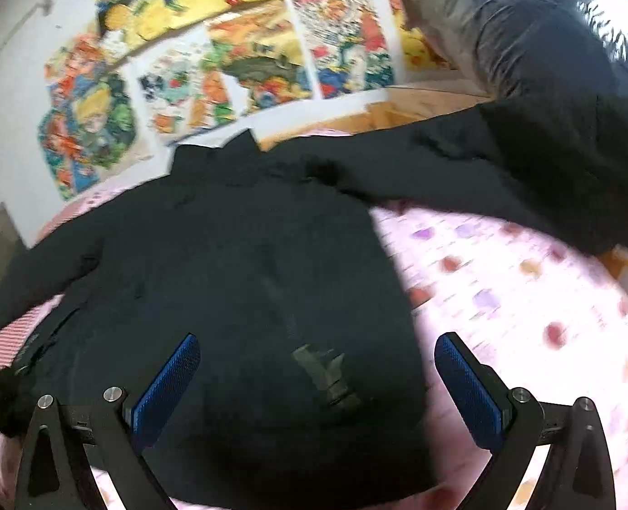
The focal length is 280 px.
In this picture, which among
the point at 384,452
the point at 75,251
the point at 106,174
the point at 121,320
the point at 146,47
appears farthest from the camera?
the point at 106,174

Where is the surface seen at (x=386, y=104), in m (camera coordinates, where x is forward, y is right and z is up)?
(0.745, 0.220, 0.459)

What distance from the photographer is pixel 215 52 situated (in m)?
0.651

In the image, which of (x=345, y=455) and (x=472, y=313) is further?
(x=472, y=313)

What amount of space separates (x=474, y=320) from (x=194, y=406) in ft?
0.608

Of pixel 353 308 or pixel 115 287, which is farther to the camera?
pixel 115 287

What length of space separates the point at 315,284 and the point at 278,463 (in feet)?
0.433

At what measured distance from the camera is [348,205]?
0.307 metres

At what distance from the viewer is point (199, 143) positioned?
805 mm

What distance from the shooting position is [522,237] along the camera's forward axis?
0.195 meters

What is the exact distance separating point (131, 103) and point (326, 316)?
37.66 inches

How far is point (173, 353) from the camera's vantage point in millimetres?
88

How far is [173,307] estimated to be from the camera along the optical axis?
23.5cm

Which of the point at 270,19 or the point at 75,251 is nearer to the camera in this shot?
the point at 75,251

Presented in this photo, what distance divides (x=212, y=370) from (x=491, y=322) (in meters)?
0.186

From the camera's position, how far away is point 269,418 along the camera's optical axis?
13.8cm

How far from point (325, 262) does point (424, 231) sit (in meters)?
0.096

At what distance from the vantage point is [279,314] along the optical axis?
199 millimetres

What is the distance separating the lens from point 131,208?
0.508 metres

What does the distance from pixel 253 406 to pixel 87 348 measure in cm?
19.2

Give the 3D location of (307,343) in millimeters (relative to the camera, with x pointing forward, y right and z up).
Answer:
(173, -4, -57)

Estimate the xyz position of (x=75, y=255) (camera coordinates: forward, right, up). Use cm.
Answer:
(40.3, -47.1, -0.1)

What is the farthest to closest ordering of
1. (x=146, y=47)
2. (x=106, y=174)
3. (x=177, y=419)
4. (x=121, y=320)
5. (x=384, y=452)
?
(x=106, y=174) > (x=146, y=47) > (x=121, y=320) > (x=177, y=419) > (x=384, y=452)
